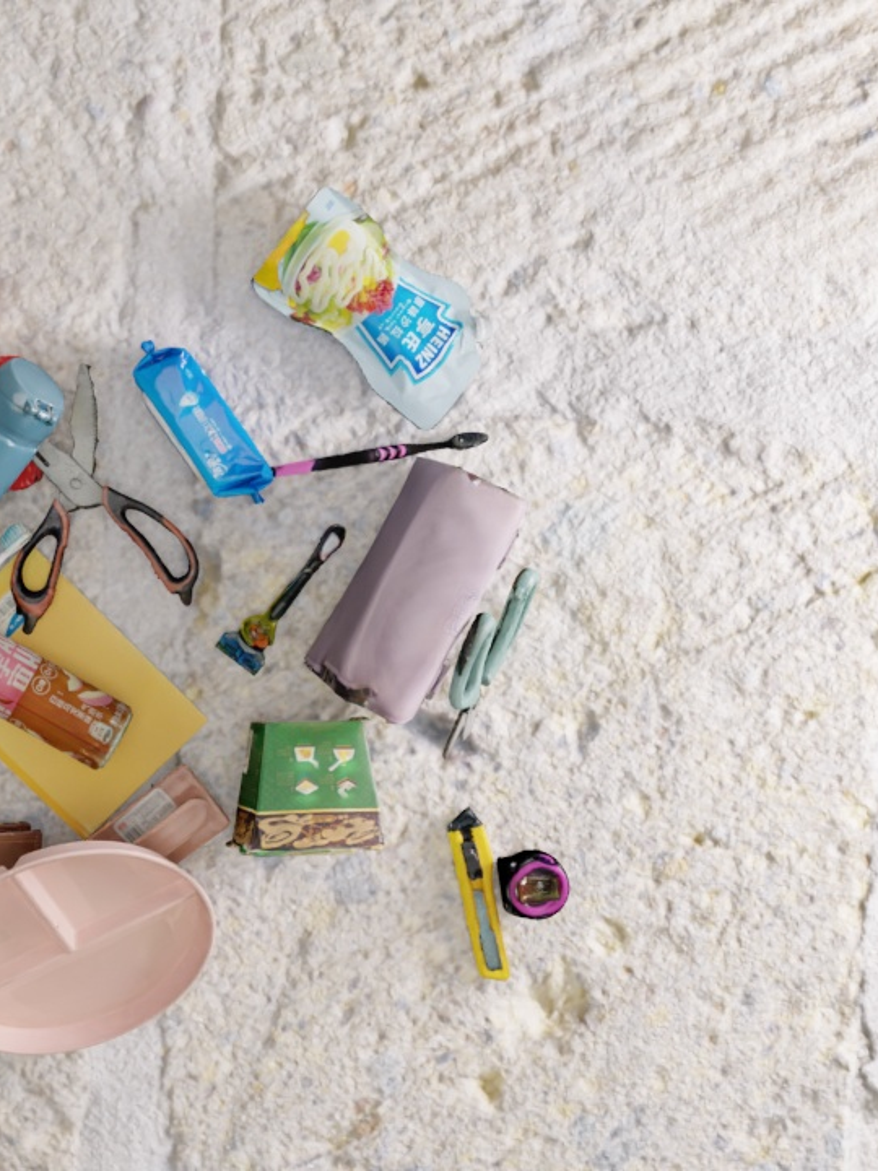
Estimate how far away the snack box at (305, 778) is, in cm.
118.8
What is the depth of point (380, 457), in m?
1.204
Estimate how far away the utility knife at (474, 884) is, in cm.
125.3
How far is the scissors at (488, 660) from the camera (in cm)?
117.4
